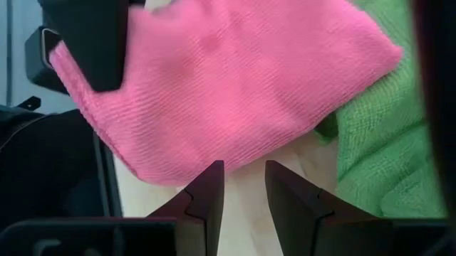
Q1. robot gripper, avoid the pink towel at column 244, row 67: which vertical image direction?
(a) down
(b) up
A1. (a)

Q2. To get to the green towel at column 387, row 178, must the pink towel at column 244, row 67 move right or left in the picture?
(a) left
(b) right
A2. (b)

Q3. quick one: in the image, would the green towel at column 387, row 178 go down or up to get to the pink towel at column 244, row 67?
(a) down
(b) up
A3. (b)

